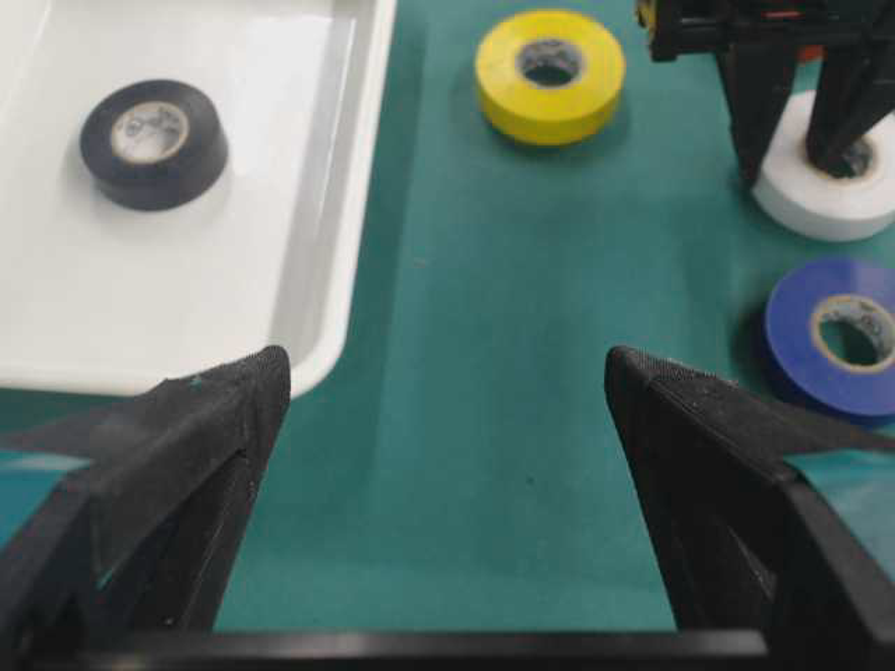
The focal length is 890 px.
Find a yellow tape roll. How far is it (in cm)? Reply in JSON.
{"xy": [548, 66], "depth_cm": 46.8}
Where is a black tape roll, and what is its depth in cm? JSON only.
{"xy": [154, 143], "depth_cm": 44.6}
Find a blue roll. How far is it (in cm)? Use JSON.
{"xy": [834, 290], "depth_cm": 38.5}
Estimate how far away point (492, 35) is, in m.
0.460
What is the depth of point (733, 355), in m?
0.392
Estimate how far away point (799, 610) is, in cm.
9.3
